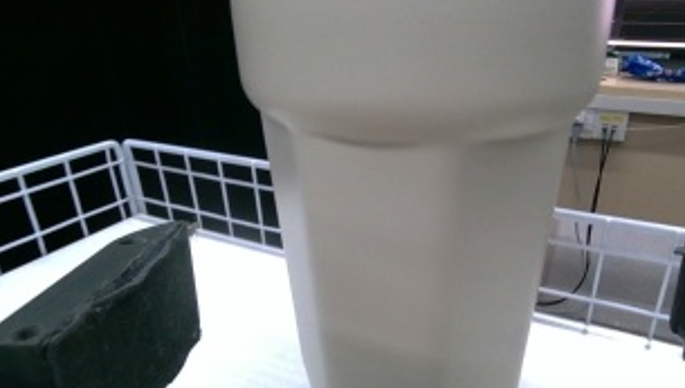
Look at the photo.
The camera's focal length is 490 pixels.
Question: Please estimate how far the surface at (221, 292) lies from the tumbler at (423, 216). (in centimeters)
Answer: 16.6 centimeters

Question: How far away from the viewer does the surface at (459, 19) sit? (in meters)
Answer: 0.085 meters

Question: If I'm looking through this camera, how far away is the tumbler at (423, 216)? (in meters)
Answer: 0.105 meters

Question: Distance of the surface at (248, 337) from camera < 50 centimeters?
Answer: yes

